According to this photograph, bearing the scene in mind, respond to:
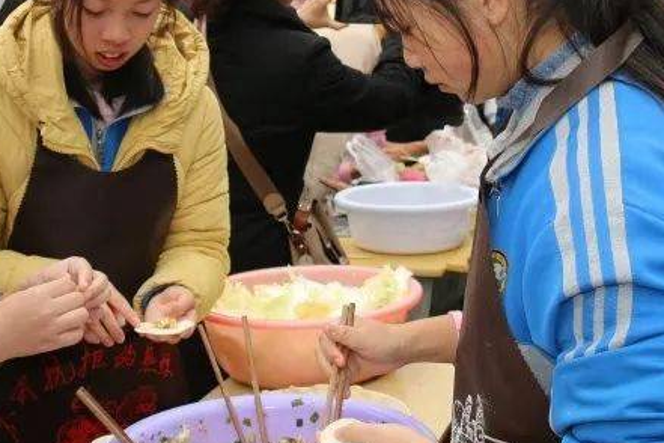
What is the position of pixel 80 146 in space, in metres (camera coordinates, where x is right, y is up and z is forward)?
(-0.50, 0.15, 2.45)

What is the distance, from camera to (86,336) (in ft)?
7.34

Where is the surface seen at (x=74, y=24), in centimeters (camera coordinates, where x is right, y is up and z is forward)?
(-52, 40, 252)

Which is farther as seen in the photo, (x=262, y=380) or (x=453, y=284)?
(x=453, y=284)

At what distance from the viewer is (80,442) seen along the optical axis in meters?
2.45

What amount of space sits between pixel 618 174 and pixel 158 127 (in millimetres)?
1391

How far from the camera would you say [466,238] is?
166 inches

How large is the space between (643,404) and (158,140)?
1468mm

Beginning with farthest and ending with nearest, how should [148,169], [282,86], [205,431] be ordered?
1. [282,86]
2. [148,169]
3. [205,431]

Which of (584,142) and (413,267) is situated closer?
(584,142)

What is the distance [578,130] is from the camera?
1.38m

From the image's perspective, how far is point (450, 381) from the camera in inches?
104

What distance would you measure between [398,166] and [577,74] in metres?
3.62

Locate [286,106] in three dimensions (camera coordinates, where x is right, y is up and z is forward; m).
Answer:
(-0.13, 0.34, 3.65)

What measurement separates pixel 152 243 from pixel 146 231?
0.14 feet

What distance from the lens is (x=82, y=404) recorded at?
244 centimetres

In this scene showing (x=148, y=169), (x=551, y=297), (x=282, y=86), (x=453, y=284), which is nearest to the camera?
(x=551, y=297)

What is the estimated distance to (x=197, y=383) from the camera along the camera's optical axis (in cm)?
275

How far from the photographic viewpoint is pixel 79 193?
8.13 ft

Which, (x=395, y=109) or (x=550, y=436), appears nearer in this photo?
(x=550, y=436)

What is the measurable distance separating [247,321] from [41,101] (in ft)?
1.93

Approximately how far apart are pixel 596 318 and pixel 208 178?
1511 millimetres

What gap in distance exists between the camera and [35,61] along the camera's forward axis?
244 centimetres
